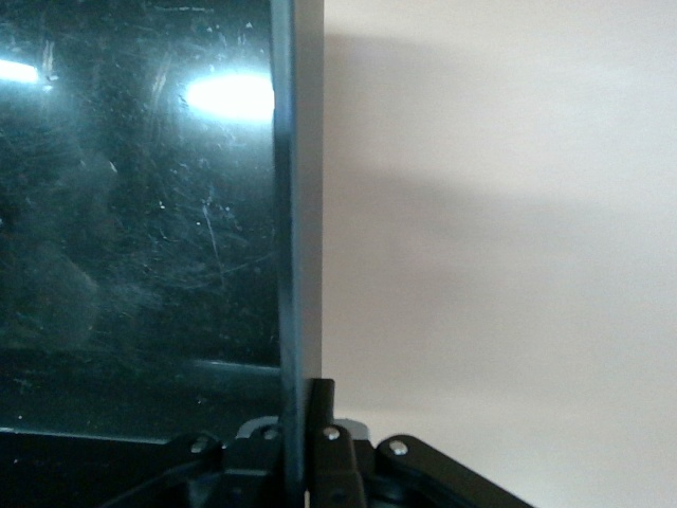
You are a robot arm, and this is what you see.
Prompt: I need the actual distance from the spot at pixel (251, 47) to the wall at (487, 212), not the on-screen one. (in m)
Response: 0.187

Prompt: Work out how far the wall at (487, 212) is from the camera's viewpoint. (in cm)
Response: 28.0

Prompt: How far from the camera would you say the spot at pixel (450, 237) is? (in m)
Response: 0.285

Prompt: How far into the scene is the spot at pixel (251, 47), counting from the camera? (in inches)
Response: 6.5

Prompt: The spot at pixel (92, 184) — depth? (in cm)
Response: 18.7

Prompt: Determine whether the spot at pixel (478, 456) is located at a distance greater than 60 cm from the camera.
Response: Nope

